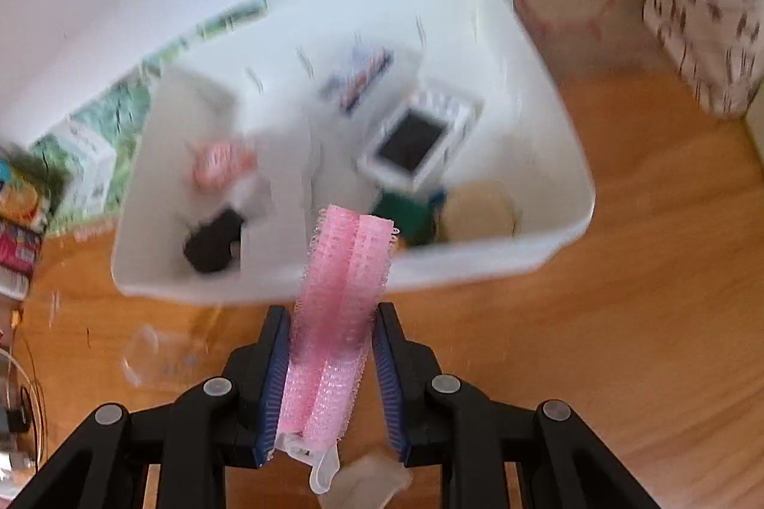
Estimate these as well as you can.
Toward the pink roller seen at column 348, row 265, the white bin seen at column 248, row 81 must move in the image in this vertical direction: down.
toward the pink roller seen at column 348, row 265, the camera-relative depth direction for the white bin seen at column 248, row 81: closer
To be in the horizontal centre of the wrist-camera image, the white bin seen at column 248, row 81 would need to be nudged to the right.
